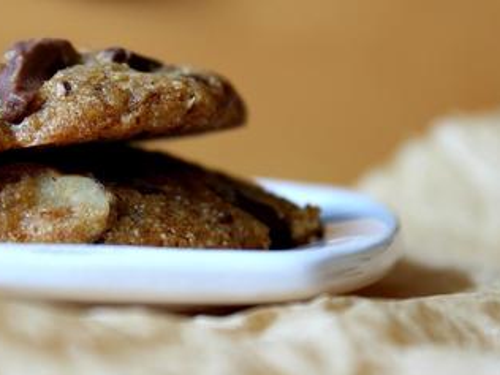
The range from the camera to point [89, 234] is 25 centimetres.
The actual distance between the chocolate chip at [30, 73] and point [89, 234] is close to 3 centimetres.
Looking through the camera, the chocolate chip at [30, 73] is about 25 centimetres away.
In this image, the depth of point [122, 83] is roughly 25 centimetres.
